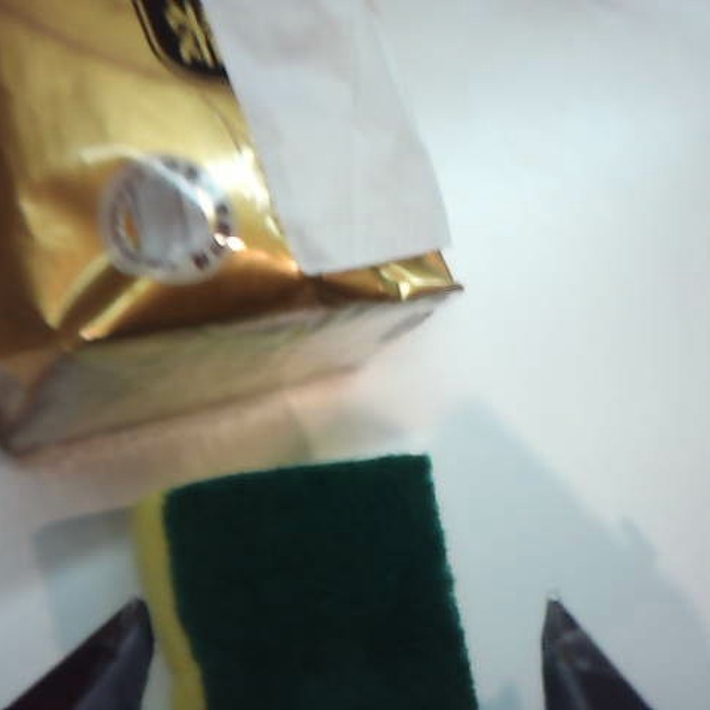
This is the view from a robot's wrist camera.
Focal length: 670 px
How far sideways, vertically and forward or back is the gold tissue pack seen at (x=136, y=289) from the tool tip?
left 3.9 centimeters, up 3.3 centimeters and forward 4.3 centimeters
Looking at this frame, how far are the fingertips from the sponge seen at (x=301, y=587)?
5.7 centimeters
